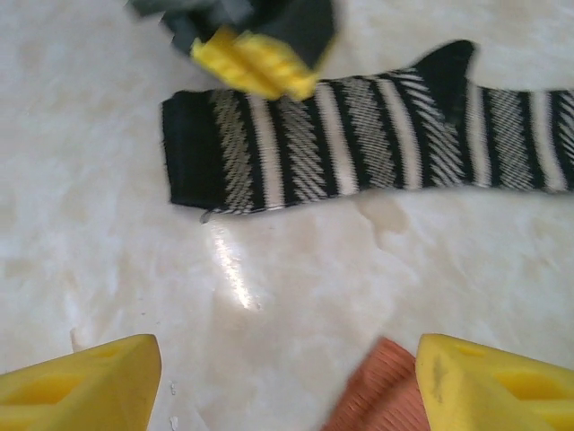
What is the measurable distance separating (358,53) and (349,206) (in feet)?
0.40

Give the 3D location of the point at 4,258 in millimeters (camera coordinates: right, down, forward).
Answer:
(-159, 22, 197)

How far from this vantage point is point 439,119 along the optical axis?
23.7 cm

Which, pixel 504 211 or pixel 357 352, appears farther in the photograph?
pixel 504 211

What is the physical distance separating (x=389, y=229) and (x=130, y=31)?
22.7cm

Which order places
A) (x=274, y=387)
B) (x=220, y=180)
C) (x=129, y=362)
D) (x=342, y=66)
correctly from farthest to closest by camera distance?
(x=342, y=66), (x=220, y=180), (x=274, y=387), (x=129, y=362)

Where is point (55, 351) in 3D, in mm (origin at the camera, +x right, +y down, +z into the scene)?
(-123, 70, 186)

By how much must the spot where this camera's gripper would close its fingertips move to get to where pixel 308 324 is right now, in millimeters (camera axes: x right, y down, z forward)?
(12, 25, 109)

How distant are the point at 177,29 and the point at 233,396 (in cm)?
18.9

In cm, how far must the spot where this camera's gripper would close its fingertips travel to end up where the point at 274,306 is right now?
11.1

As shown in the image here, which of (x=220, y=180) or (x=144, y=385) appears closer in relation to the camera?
(x=144, y=385)

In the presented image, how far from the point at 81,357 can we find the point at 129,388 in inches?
0.48

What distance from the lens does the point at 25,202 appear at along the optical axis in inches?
8.15

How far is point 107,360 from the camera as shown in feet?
0.24

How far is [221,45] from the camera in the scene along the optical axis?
0.17 metres

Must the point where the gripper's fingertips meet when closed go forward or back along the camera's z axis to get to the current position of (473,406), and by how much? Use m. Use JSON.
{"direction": "back", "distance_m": 0.022}

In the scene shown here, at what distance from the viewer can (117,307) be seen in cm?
19.5

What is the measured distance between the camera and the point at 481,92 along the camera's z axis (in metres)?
0.26

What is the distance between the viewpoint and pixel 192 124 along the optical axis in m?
0.22

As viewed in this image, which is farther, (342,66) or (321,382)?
(342,66)

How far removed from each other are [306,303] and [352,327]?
30mm

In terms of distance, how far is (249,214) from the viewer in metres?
0.22

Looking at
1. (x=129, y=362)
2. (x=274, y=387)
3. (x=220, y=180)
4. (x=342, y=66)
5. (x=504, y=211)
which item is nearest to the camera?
(x=129, y=362)

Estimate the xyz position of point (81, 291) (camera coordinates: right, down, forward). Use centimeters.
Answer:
(-11.5, 4.0, 19.6)

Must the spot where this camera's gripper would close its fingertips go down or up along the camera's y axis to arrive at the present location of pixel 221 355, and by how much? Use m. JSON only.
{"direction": "down", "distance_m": 0.039}

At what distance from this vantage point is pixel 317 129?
0.23 meters

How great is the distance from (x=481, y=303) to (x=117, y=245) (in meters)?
0.22
